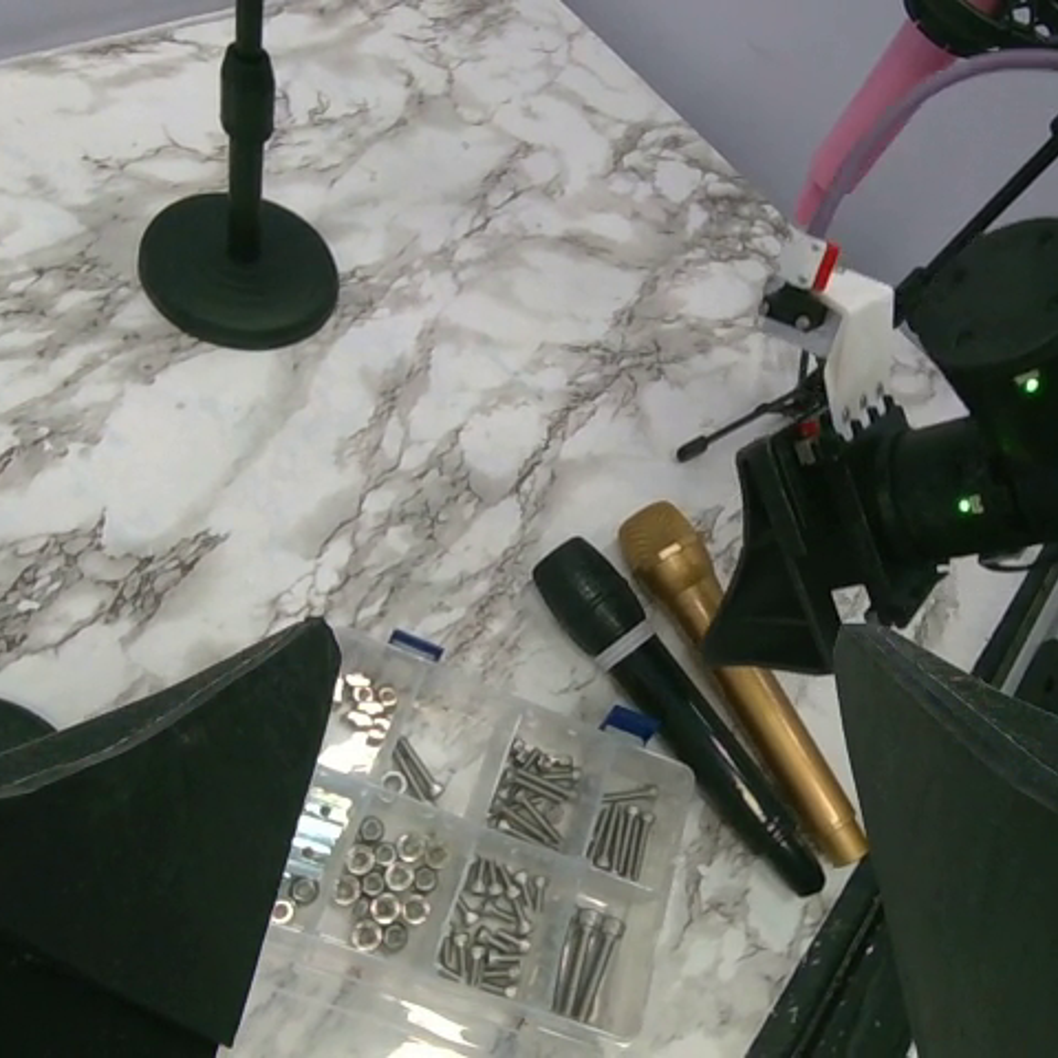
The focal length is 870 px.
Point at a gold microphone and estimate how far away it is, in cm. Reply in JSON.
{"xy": [668, 556], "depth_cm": 49.8}
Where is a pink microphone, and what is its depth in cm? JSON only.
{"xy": [909, 60], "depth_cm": 43.3}
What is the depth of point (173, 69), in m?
0.569
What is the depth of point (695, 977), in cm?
44.1
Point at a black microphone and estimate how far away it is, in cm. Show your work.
Pixel: (589, 596)
Endpoints: (555, 552), (811, 894)
Size in pixels = sqrt((811 - 555)^2 + (894 - 552)^2) = 427 px
True size ≈ 23.5 cm
Distance from the camera = focal length * true size / size in pixels = 870 * 23.5 / 427 = 47.9 cm
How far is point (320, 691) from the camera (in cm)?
14.4
